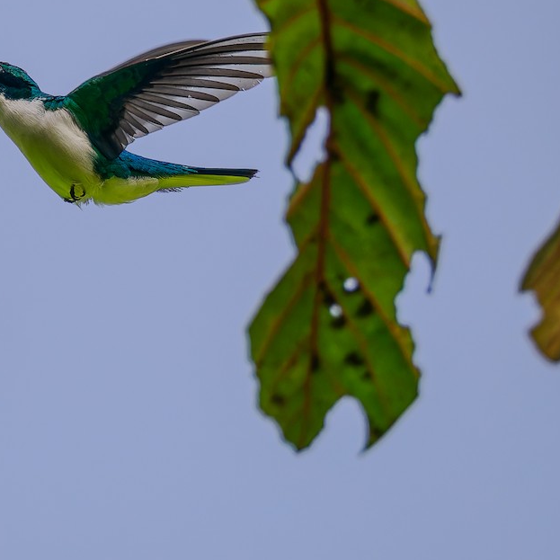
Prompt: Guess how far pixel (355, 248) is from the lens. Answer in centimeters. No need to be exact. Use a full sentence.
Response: In camera coordinates, pixel (355, 248) has a depth of 30 centimeters.

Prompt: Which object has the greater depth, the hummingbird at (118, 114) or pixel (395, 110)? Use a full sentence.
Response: For the hummingbird at (118, 114) versus pixel (395, 110), the deeper object is the hummingbird at (118, 114).

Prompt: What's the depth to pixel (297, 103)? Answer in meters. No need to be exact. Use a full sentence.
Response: The camera is separated from pixel (297, 103) by 0.30 meters.

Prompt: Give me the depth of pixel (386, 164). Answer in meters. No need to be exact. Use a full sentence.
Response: Pixel (386, 164) is at a depth of 0.30 meters.

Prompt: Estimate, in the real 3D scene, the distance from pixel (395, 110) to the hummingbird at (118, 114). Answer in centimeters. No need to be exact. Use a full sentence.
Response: Pixel (395, 110) and the hummingbird at (118, 114) sit about 24 centimeters from each other.

